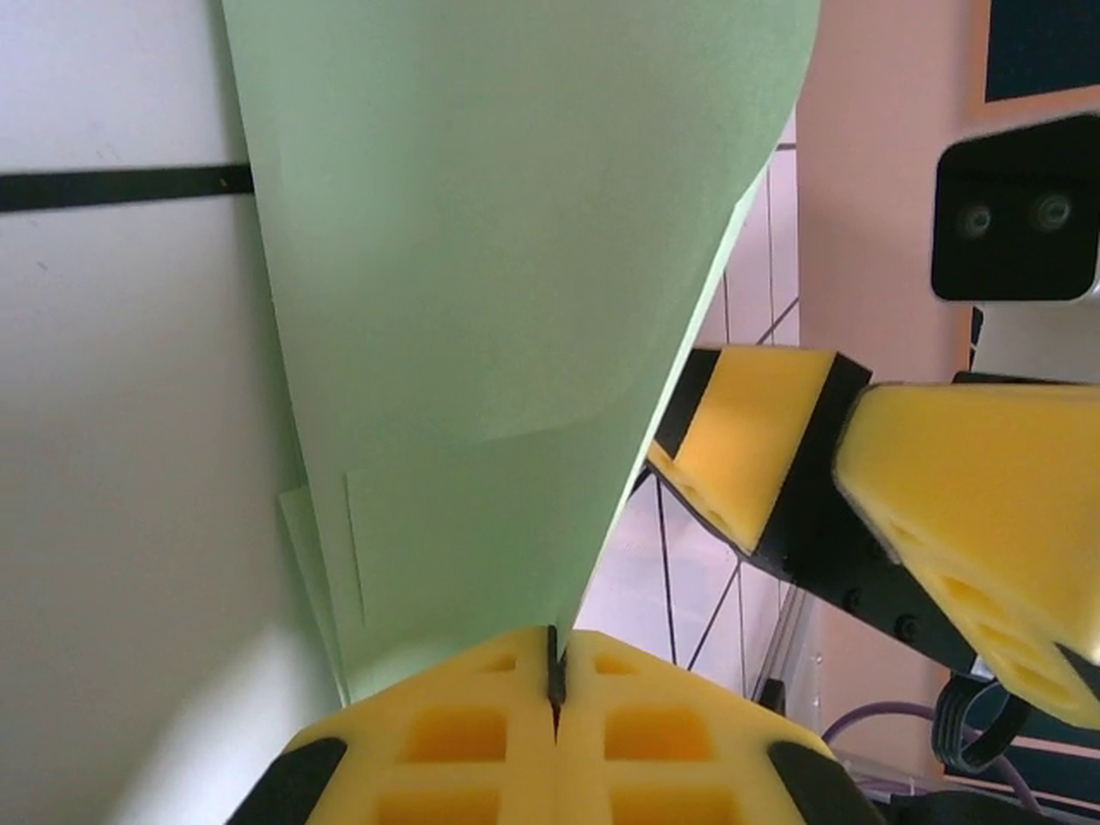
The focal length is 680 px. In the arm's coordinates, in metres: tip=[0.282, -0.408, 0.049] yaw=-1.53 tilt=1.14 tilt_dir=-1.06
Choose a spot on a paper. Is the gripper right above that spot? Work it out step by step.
Paper: at (516, 293)
Spot straight below the gripper: (437, 638)
Gap right in the picture ≈ -0.008 m (as if seen from straight overhead; perspective puts the point's pixel right of the landing spot)
Gap up in the picture ≈ 0.050 m
Picture right, in the arm's axes = (cos(yaw), sin(yaw)) = (cos(-1.53), sin(-1.53)) = (0.041, -0.999)
Picture up, in the arm's axes = (-sin(yaw), cos(yaw)) = (0.999, 0.041)
Move = gap right × picture right + gap up × picture up = -0.008 × (0.041, -0.999) + 0.050 × (0.999, 0.041) = (0.050, 0.010) m
Goal = tip + move = (0.282, -0.408) + (0.050, 0.010) = (0.332, -0.398) m
Distance to move = √(0.050² + 0.010²) = 0.051 m
Lined up (within 0.02 m)? 0.051 ≥ 0.02, so no
